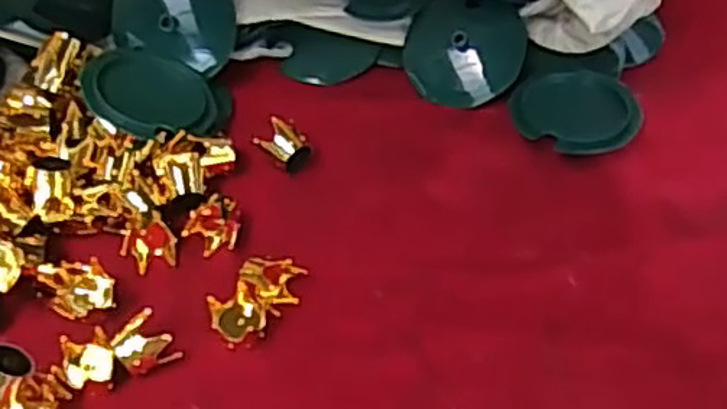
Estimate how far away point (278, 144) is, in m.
0.477
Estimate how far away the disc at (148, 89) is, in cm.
48.8
